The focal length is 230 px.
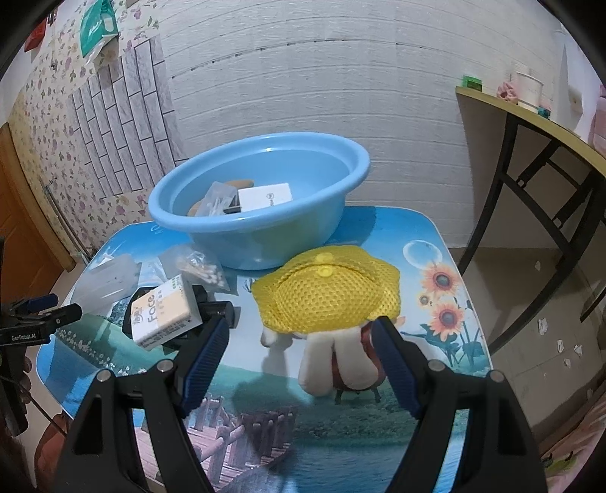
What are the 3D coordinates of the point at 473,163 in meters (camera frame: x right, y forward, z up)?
(0.600, 0.595, 0.322)

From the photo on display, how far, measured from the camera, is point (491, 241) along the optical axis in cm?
81.1

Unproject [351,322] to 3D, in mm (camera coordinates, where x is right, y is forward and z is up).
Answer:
(34, 146, -44)

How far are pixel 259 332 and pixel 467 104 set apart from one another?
815 millimetres

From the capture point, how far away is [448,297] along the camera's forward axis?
0.19 metres

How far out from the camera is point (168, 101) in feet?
1.80

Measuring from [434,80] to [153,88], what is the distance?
88.4 centimetres

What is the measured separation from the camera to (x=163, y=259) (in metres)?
0.23

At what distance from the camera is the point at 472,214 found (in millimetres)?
733

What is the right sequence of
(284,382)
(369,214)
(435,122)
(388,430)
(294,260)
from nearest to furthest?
(388,430), (284,382), (294,260), (369,214), (435,122)

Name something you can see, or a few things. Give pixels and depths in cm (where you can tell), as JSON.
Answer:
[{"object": "plush doll", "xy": [333, 322], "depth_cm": 14.5}, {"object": "blue basin", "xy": [261, 204]}]

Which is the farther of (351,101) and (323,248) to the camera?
(351,101)

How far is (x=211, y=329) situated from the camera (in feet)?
0.30

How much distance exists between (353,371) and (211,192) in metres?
0.19

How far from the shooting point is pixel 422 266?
0.749ft

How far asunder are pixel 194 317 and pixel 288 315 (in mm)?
75

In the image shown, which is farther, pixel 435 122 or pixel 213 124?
pixel 213 124

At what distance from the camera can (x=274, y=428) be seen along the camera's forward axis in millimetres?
130
